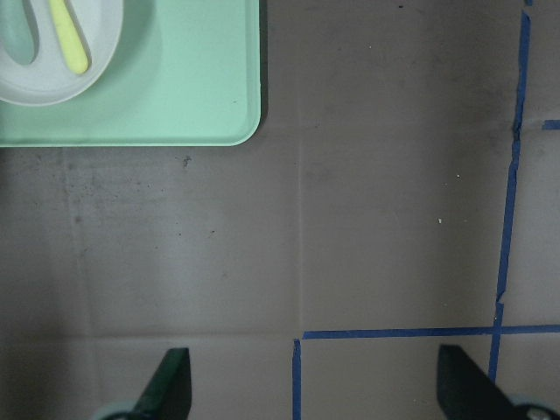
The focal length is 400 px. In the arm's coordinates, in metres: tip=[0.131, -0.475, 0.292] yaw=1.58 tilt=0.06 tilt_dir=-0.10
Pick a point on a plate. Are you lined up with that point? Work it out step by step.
Plate: at (45, 82)
Spot straight below the gripper: (295, 222)
Error right in the image ~ -0.256 m
Error up in the image ~ 0.154 m
Image right, in the arm's axes = (cos(yaw), sin(yaw)) = (cos(1.58), sin(1.58)) = (-0.009, 1.000)
Image up, in the arm's axes = (-sin(yaw), cos(yaw)) = (-1.000, -0.009)
Move = error right * image right + error up * image up = -0.256 * (-0.009, 1.000) + 0.154 * (-1.000, -0.009) = (-0.152, -0.257) m
Goal = tip + move = (0.131, -0.475) + (-0.152, -0.257) = (-0.021, -0.732) m
Length of the move = sqrt((-0.152)**2 + (-0.257)**2) = 0.299 m
Lined up (within 0.02 m)? 0.299 >= 0.02, so no
